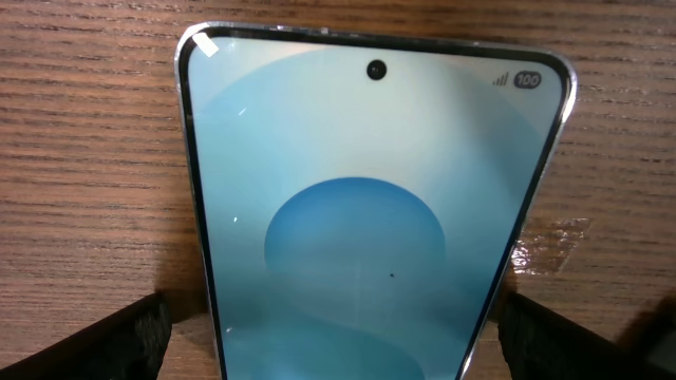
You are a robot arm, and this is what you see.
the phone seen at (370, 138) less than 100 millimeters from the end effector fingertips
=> Yes
